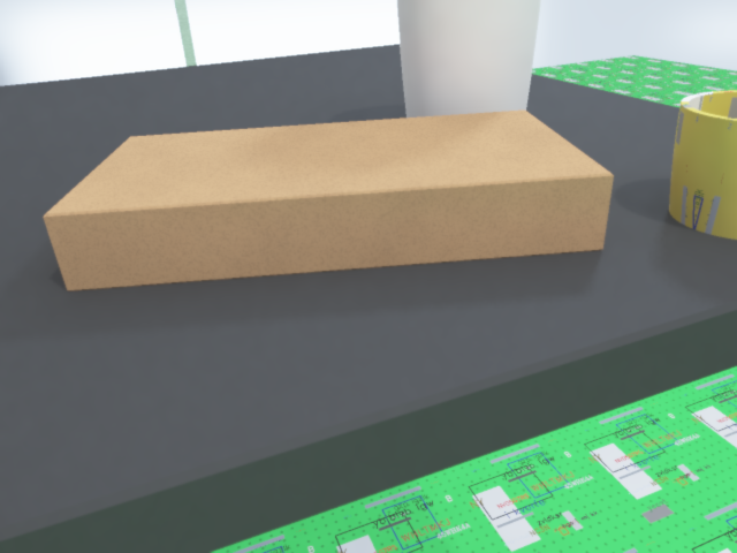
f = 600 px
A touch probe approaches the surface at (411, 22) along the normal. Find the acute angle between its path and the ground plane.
About 3°.
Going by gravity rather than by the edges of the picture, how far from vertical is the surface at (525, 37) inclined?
About 3°.
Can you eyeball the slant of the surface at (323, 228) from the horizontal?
About 90°.
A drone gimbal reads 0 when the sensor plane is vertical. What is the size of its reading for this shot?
About 28°.
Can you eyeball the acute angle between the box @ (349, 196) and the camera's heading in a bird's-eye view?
About 88°.
